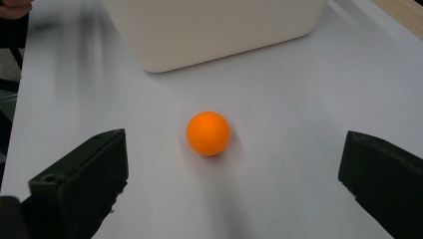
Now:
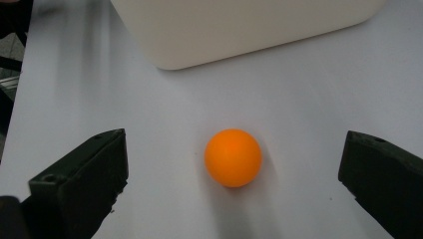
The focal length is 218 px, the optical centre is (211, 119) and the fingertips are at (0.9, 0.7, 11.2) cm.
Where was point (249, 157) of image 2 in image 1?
[220, 131]
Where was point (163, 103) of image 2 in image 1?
[151, 99]
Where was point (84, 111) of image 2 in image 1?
[82, 109]
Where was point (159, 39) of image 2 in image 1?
[148, 45]
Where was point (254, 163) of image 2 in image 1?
[224, 136]
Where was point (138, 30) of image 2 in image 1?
[131, 37]
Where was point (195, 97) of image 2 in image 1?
[178, 93]
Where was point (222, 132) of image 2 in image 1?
[200, 114]
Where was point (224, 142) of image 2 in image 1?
[201, 121]
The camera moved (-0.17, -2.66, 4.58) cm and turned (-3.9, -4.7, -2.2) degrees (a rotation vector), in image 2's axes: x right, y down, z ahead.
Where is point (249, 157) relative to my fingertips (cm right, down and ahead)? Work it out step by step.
Same point in image 1: (220, 131)
Lens distortion: small
Without the rotation = (220, 131) rotated by (3.9, 4.7, 2.2) degrees = (238, 117)
Disparity in y = 117 − 157 = -40 px
Pixels from centre = 117 − 119 = -2 px
Depth = (focal length × move down − pixels from centre × move ahead) / disparity = (218 × (-2.66) − (-2) × 4.58) / (-40) = (-579.88 − (-9.16)) / (-40) = -570.72 / (-40) = 14.3 cm
Right of the camera = (x − centre x) × depth / focal length = (249 − 211) × 14.3 / 218 = 2.5 cm
Down from the camera = (y − centre y) × depth / focal length = (157 − 119) × 14.3 / 218 = 2.5 cm
Offset = (right, down, depth) − fingertips = (2.5, 2.5, 14.3) − (0.9, 0.7, 11.2) = (1.6, 1.8, 3.1) cm
Would closing now pinch that exact spot? no
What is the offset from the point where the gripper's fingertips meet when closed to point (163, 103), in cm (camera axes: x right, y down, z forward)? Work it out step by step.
Same point in image 1: (151, 99)
Lens distortion: small
Without the rotation = (151, 99) rotated by (3.9, 4.7, 2.2) degrees = (170, 83)
Disparity in y = 83 − 103 = -20 px
Pixels from centre = 83 − 119 = -36 px
Depth = (focal length × move down − pixels from centre × move ahead) / disparity = (218 × (-2.66) − (-36) × 4.58) / (-20) = (-579.88 − (-164.88)) / (-20) = -415 / (-20) = 20.8 cm
Right of the camera = (x − centre x) × depth / focal length = (163 − 211) × 20.8 / 218 = -4.6 cm
Down from the camera = (y − centre y) × depth / focal length = (103 − 119) × 20.8 / 218 = -1.5 cm
Offset = (right, down, depth) − fingertips = (-4.6, -1.5, 20.8) − (0.9, 0.7, 11.2) = (-5.5, -2.2, 9.6) cm
Would closing now pinch that exact spot? no
